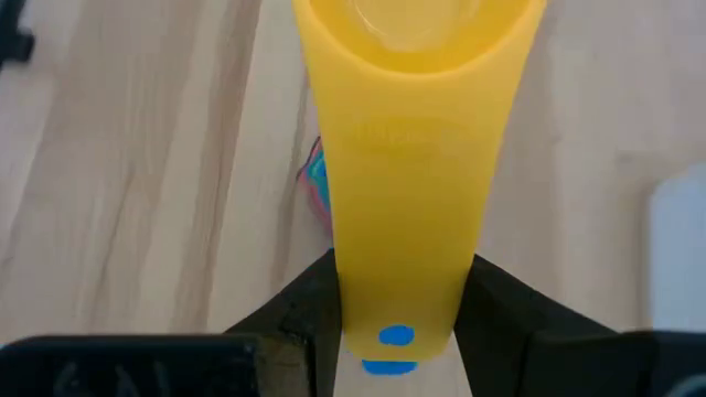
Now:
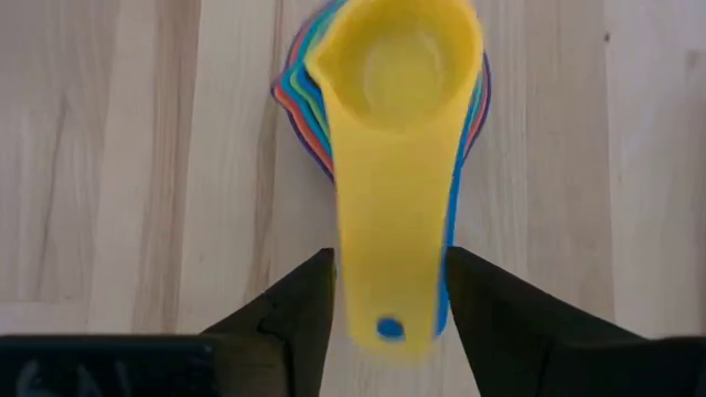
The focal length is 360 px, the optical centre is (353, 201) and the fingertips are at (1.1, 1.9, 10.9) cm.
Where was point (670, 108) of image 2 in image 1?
[606, 196]
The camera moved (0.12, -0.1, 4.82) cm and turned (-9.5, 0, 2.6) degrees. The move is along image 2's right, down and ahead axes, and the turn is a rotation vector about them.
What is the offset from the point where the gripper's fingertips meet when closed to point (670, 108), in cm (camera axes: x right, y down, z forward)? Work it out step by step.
Same point in image 1: (606, 196)
Lens distortion: small
Without the rotation = (606, 196) rotated by (9.5, 0, -2.6) degrees = (609, 124)
Disparity in x = 609 − 670 = -61 px
Pixels from centre = 609 − 353 = 256 px
Depth = (focal length × move right − pixels from centre × move ahead) ÷ disparity = (360 × 0.12 − 256 × 4.82) ÷ (-61) = (43.2 − 1233.92) ÷ (-61) = -1190.72 ÷ (-61) = 19.5 cm
Right of the camera ≈ 17.4 cm
Down from the camera ≈ -5.1 cm
Offset = (right, down, depth) − fingertips = (17.4, -5.1, 19.5) − (1.1, 1.9, 10.9) = (16.3, -7.0, 8.6) cm
If I closed now, would that point be between the fingertips? no
